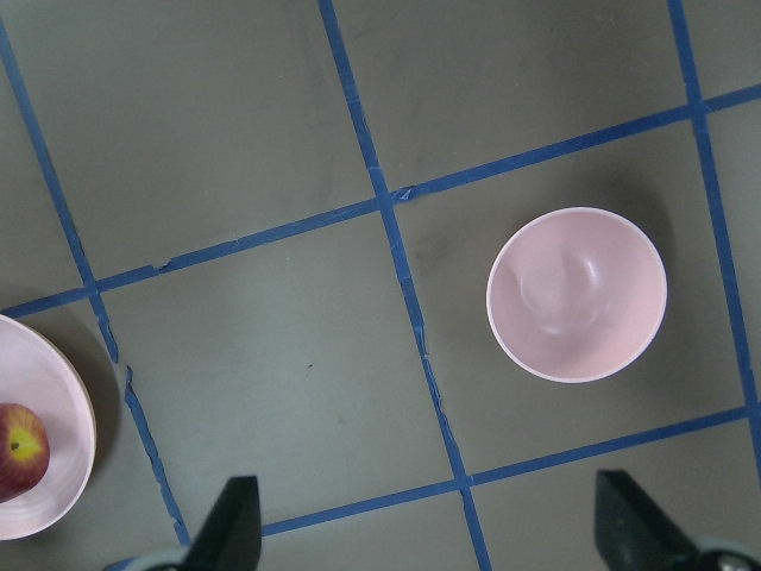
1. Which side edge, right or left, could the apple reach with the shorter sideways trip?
Left.
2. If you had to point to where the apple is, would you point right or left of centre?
Left.
